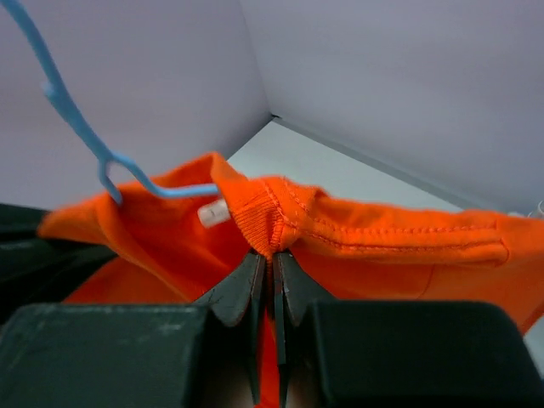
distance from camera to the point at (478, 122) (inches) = 20
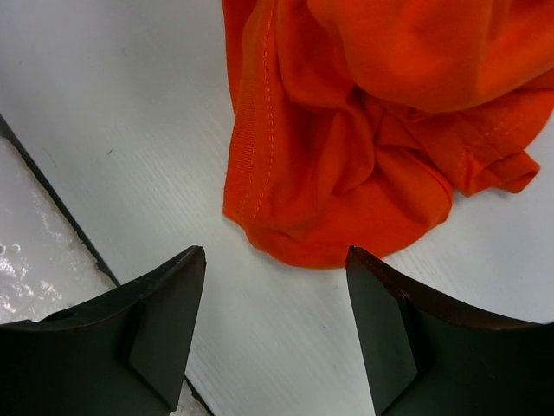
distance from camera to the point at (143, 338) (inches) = 3
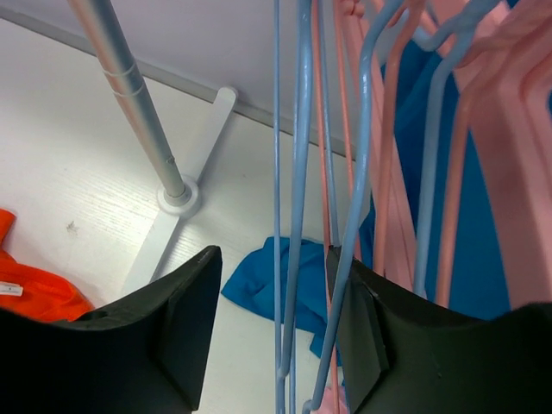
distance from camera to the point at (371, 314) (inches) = 3
